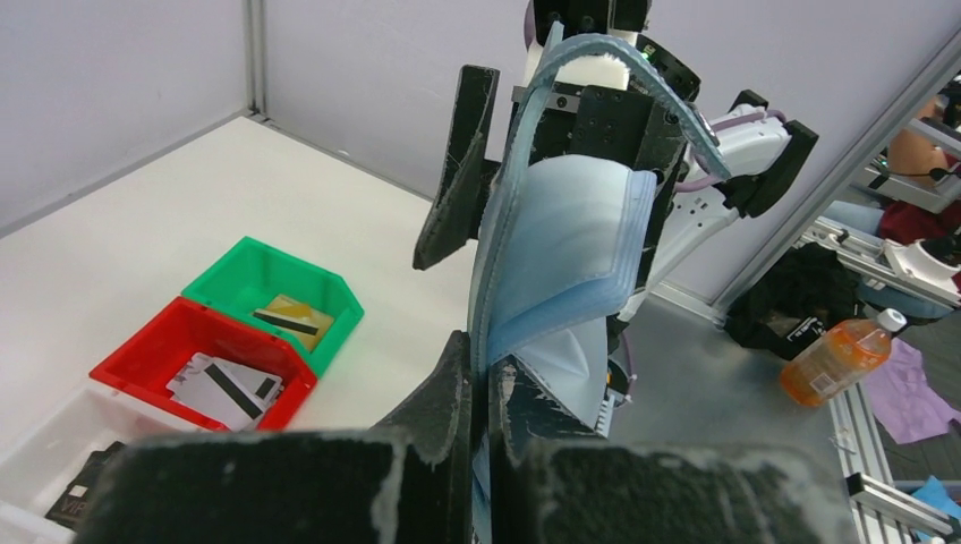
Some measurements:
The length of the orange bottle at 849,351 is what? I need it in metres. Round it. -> About 0.21 metres.
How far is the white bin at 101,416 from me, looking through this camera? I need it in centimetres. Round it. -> The white bin at 101,416 sits about 49 centimetres away.
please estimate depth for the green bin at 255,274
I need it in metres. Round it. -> Close to 0.66 metres.
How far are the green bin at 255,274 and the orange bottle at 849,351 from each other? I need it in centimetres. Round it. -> approx 88 centimetres
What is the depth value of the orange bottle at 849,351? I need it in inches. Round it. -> The depth is 29 inches.
